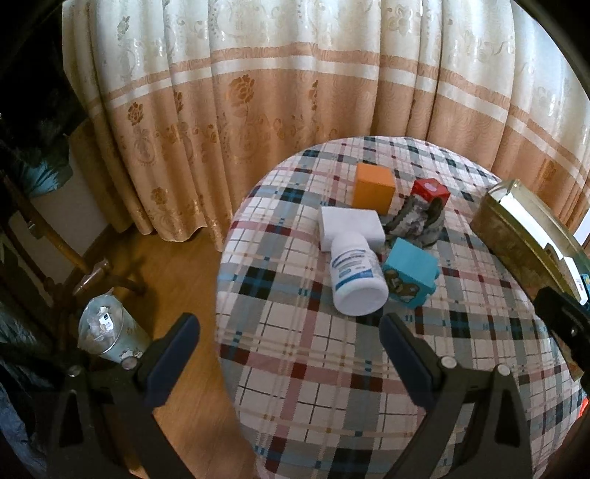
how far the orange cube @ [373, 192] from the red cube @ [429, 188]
7.3 centimeters
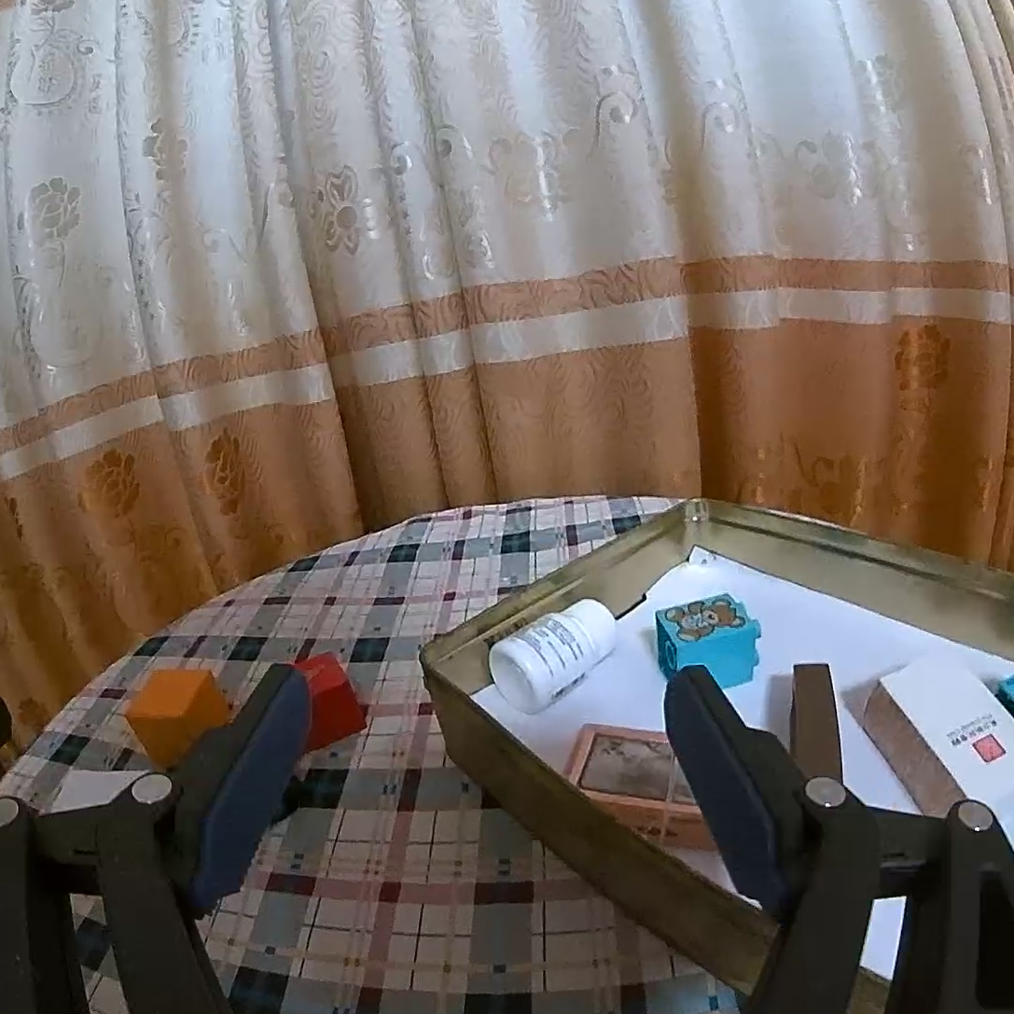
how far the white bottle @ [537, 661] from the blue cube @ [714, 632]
7.8 centimeters
